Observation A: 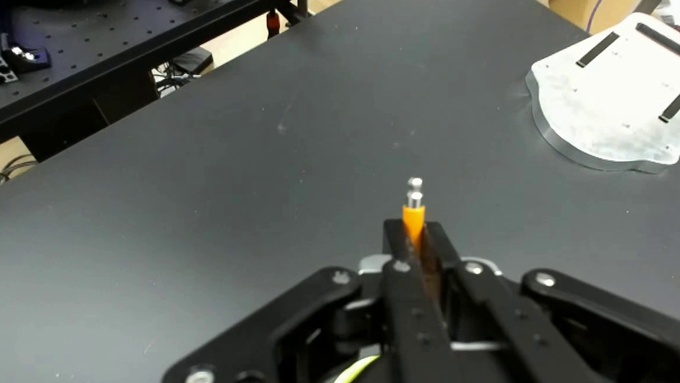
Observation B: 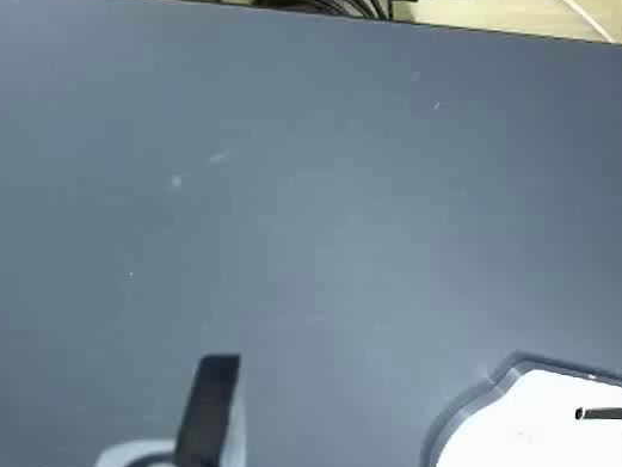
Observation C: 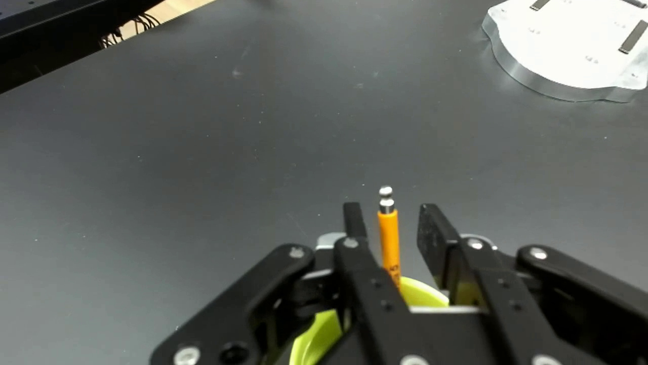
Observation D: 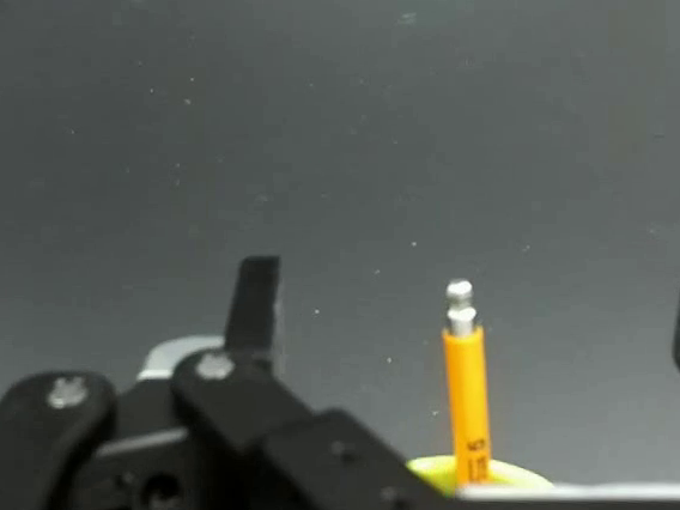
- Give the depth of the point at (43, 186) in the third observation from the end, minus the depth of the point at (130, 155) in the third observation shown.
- 27.8 centimetres
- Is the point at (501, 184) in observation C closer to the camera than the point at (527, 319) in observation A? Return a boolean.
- false
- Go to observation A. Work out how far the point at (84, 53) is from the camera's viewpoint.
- 47.1 centimetres
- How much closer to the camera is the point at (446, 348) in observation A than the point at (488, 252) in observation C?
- 3.5 centimetres
